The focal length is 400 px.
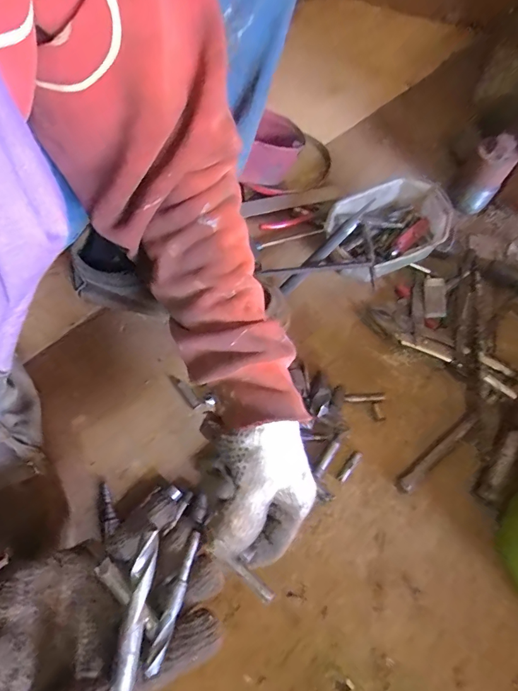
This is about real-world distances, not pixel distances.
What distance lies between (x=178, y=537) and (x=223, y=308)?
7.00 inches

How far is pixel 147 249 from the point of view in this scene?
31.4 centimetres

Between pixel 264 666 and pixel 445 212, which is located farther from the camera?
pixel 445 212

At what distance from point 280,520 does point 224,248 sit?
21.2cm

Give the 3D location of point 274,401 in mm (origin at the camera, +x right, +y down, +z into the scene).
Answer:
(12, 43, 304)

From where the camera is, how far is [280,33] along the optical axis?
1.050 feet

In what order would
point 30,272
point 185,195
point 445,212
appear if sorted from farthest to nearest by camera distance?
point 445,212, point 185,195, point 30,272

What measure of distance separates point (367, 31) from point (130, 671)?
54.61 inches

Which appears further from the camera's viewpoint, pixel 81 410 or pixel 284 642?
pixel 81 410

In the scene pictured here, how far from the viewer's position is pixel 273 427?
0.994 feet

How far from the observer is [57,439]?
1.470 ft

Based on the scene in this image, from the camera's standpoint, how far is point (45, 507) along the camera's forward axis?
0.374 metres

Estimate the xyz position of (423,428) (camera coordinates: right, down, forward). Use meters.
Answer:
(0.198, 0.100, 0.479)

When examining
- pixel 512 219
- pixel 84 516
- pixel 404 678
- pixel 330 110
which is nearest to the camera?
pixel 404 678

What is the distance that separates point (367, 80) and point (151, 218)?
1.050 m

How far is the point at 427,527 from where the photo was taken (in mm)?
427

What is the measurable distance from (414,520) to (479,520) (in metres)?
0.066

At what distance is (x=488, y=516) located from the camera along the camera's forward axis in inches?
16.67

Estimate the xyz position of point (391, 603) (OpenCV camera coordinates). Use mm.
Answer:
(131, 254, 392)

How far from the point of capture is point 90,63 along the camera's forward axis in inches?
8.60

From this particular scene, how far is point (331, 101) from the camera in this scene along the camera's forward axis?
1189 millimetres

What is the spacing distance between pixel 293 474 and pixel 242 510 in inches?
2.01

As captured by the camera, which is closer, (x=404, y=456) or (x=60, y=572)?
(x=60, y=572)
